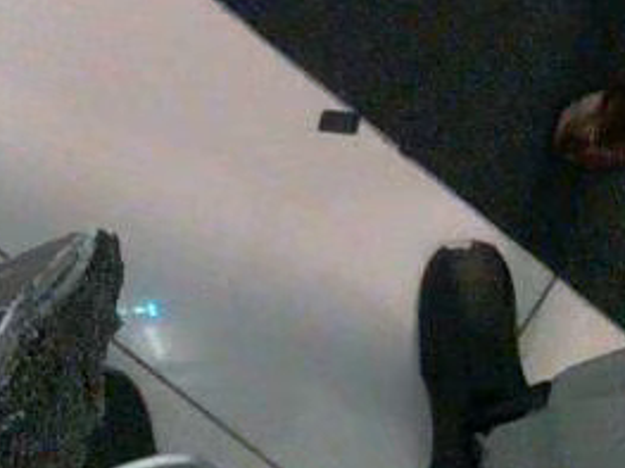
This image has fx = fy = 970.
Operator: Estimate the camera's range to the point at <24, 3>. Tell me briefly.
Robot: The depth is 64.7 centimeters.
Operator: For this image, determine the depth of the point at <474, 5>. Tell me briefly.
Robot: Somewhere near 73.2 centimeters.
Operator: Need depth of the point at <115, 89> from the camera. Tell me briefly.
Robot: 66.1 centimeters, roughly.
